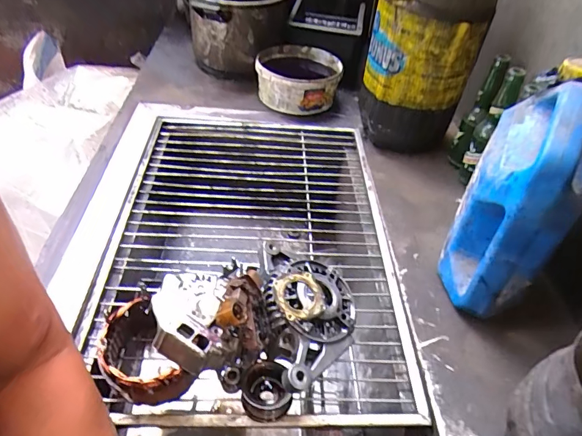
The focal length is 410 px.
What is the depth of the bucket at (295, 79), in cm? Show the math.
Edge pixels: (254, 68), (343, 68)
True size: about 20.2 cm
Apparent size = 343 - 254 = 89 px
Depth = focal length * true size / apparent size = 410 * 20.2 / 89 = 93.1 cm
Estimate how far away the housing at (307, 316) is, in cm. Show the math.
Edge pixels: (285, 240), (299, 392)
True size: about 18.0 cm
Apparent size = sqrt((299 - 285)^2 + (392 - 240)^2) = 153 px
Depth = focal length * true size / apparent size = 410 * 18.0 / 153 = 48.2 cm
